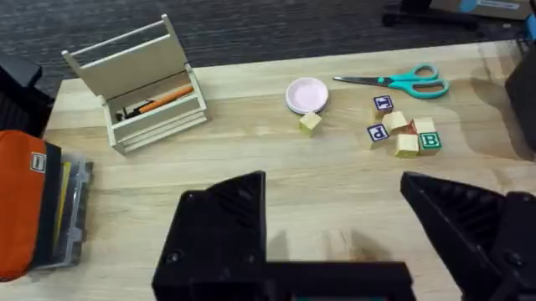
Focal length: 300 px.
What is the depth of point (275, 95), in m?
0.618
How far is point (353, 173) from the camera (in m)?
0.525
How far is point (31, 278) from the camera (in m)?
0.508
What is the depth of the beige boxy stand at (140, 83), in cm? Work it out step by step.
Physical span ≈ 18.3 cm
Edges: (101, 99), (188, 64)
Span in the image = √((188 − 101)² + (99 − 64)²) = 94 px
Depth = focal length × physical span / span in the image = 300 × 18.3 / 94 = 58.4 cm
